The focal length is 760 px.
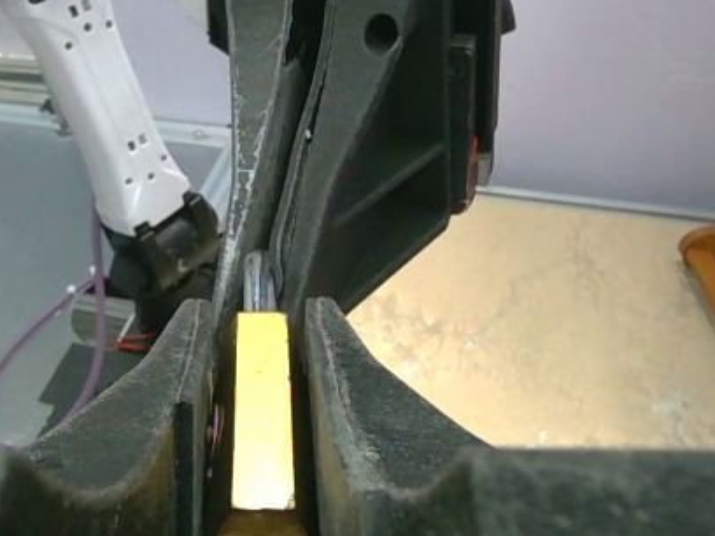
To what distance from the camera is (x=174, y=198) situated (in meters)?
0.584

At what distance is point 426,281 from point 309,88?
562 millimetres

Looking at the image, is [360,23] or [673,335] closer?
[360,23]

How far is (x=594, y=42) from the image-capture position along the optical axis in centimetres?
73.3

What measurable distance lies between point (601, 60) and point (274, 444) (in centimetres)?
71.7

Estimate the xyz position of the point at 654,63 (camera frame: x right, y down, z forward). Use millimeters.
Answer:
(275, -192, 737)

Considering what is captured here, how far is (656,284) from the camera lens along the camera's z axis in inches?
28.68

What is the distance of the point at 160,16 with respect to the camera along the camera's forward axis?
2.661 ft

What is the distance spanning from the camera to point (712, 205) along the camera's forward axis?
83.7 cm

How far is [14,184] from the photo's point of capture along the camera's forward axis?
0.847m

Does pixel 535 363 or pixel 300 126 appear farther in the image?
pixel 535 363

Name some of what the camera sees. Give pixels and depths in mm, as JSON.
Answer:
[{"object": "brass padlock", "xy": [261, 403], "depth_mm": 113}]

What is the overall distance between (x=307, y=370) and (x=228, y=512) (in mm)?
22

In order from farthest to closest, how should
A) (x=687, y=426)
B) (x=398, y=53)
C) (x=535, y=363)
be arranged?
(x=535, y=363), (x=687, y=426), (x=398, y=53)

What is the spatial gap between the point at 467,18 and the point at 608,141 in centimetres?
64.7

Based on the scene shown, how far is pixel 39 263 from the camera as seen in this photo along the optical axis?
2.479ft

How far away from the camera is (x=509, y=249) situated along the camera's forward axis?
2.511ft

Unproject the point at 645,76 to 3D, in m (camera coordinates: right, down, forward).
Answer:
(0.270, -0.182, 0.747)
